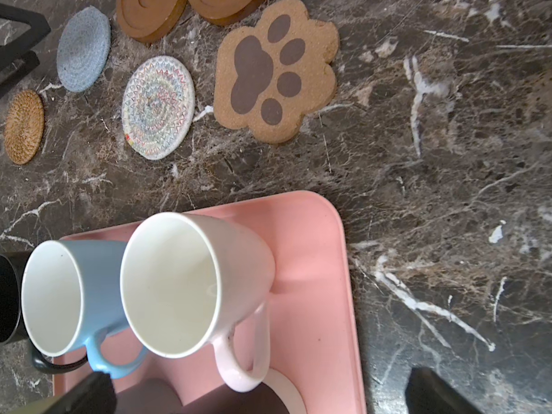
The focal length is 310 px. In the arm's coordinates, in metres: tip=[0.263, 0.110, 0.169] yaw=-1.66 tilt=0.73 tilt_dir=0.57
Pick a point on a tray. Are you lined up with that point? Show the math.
Tray: at (296, 220)
Spot straight below the gripper: (358, 300)
Offset right in the picture ≈ -0.047 m
Offset up in the picture ≈ 0.058 m
Picture right, in the arm's axes = (cos(yaw), sin(yaw)) = (cos(-1.66), sin(-1.66)) = (-0.089, -0.996)
Picture up, in the arm's axes = (-sin(yaw), cos(yaw)) = (0.996, -0.089)
Move = offset right · picture right + offset up · picture up = -0.047 · (-0.089, -0.996) + 0.058 · (0.996, -0.089) = (0.062, 0.042) m
Goal = tip + move = (0.263, 0.110) + (0.062, 0.042) = (0.325, 0.152) m
Distance to move = √(0.062² + 0.042²) = 0.075 m
Lined up (within 0.02 m)? 0.075 ≥ 0.02, so no
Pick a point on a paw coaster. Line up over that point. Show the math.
Paw coaster: at (275, 74)
Spot straight below the gripper: (358, 300)
Offset right in the picture ≈ -0.063 m
Offset up in the picture ≈ 0.180 m
Picture right, in the arm's axes = (cos(yaw), sin(yaw)) = (cos(-1.66), sin(-1.66)) = (-0.089, -0.996)
Picture up, in the arm's axes = (-sin(yaw), cos(yaw)) = (0.996, -0.089)
Move = offset right · picture right + offset up · picture up = -0.063 · (-0.089, -0.996) + 0.180 · (0.996, -0.089) = (0.185, 0.047) m
Goal = tip + move = (0.263, 0.110) + (0.185, 0.047) = (0.448, 0.157) m
Distance to move = √(0.185² + 0.047²) = 0.191 m
Lined up to begin with (within 0.02 m)? 0.191 ≥ 0.02, so no
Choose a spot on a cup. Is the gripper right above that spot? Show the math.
Cup: at (199, 264)
Spot straight below the gripper: (358, 300)
Offset right in the picture ≈ -0.114 m
Offset up in the picture ≈ 0.025 m
Picture right, in the arm's axes = (cos(yaw), sin(yaw)) = (cos(-1.66), sin(-1.66)) = (-0.089, -0.996)
Picture up, in the arm's axes = (-sin(yaw), cos(yaw)) = (0.996, -0.089)
Move = offset right · picture right + offset up · picture up = -0.114 · (-0.089, -0.996) + 0.025 · (0.996, -0.089) = (0.035, 0.111) m
Goal = tip + move = (0.263, 0.110) + (0.035, 0.111) = (0.298, 0.221) m
Distance to move = √(0.035² + 0.111²) = 0.116 m
Lined up (within 0.02 m)? 0.116 ≥ 0.02, so no
